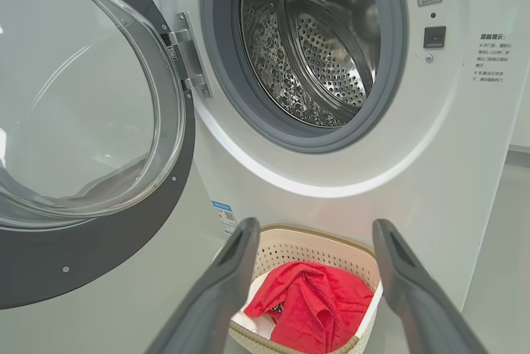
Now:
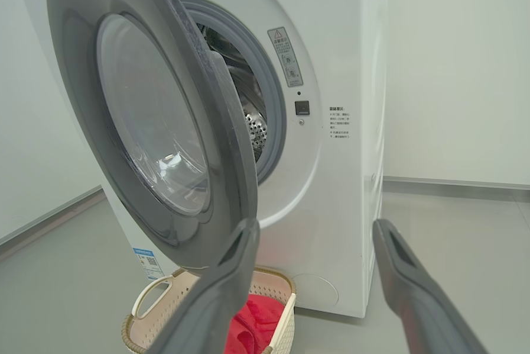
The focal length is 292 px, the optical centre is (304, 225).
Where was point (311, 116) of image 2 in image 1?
[446, 49]
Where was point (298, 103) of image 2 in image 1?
[429, 31]
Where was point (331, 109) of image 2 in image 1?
[483, 38]
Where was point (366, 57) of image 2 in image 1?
out of view
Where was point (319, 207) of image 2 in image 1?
[435, 175]
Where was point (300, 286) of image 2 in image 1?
hidden
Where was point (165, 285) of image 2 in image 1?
hidden
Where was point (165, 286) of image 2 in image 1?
hidden
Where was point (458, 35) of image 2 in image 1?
out of view
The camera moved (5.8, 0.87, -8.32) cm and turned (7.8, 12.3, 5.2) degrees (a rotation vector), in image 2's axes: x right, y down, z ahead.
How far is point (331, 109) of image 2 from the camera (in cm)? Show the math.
Match in image 1: (483, 38)
Lens distortion: too large to triangulate
Estimated depth ≈ 42.7 cm
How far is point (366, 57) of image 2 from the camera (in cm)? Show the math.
Match in image 1: out of view, so can't triangulate
Estimated depth ≈ 39.4 cm
